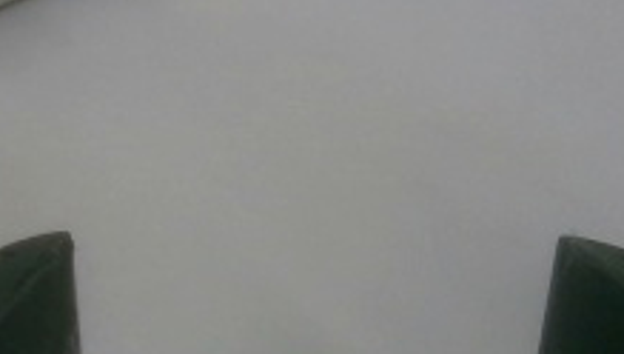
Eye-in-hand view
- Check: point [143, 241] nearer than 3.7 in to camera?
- no
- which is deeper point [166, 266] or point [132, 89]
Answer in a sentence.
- Comparing how far point [166, 266] and point [132, 89] are from the camera, the farther is point [132, 89].
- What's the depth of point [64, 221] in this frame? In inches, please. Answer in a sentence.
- Relative to the camera, point [64, 221] sits at a depth of 9.5 in.
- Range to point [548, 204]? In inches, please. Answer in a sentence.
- The estimated depth of point [548, 204] from the camera is 9.6 in.
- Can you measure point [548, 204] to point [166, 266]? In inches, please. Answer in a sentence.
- The distance of point [548, 204] from point [166, 266] is about 5.7 in.
